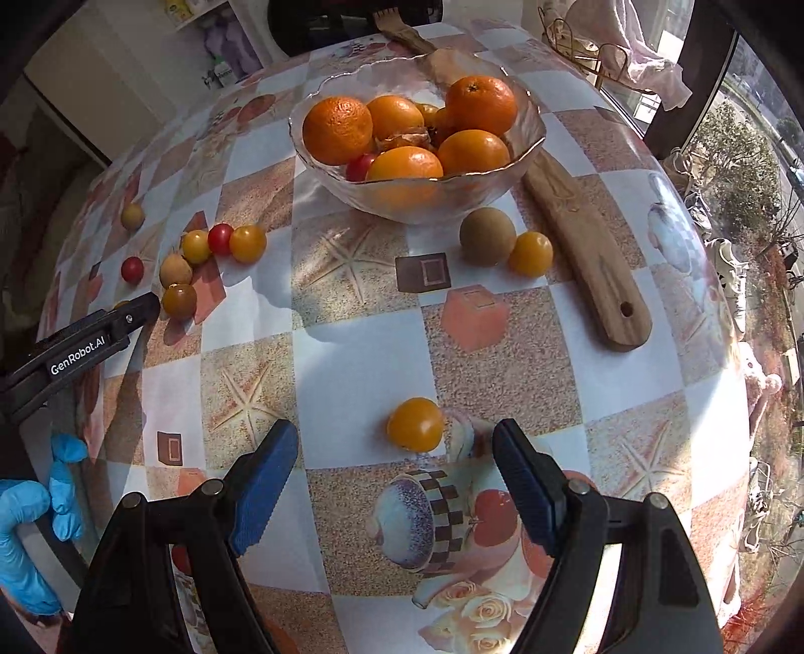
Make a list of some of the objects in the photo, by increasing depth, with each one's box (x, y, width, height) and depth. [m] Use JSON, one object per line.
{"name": "red cherry tomato", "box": [474, 489, 44, 58], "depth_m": 0.112}
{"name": "yellow cherry tomato", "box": [386, 397, 58, 56], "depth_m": 0.113}
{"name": "brown round fruit", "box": [302, 97, 71, 69], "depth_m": 0.114}
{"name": "clear glass bowl", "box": [289, 50, 257, 174], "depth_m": 0.118}
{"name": "brown round fruit", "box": [459, 207, 58, 60], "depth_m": 0.120}
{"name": "wooden spatula", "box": [373, 9, 279, 342], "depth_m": 0.120}
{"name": "yellow cherry tomato", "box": [508, 231, 45, 47], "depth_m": 0.123}
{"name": "red cherry tomato", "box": [345, 153, 32, 29], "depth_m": 0.139}
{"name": "brown round fruit", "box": [162, 284, 35, 36], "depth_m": 0.147}
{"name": "yellow cherry tomato", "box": [229, 225, 38, 39], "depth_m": 0.150}
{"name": "brown round fruit", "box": [159, 253, 33, 36], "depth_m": 0.151}
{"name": "red cherry tomato", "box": [208, 223, 26, 33], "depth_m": 0.153}
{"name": "yellow cherry tomato", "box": [181, 229, 30, 36], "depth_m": 0.157}

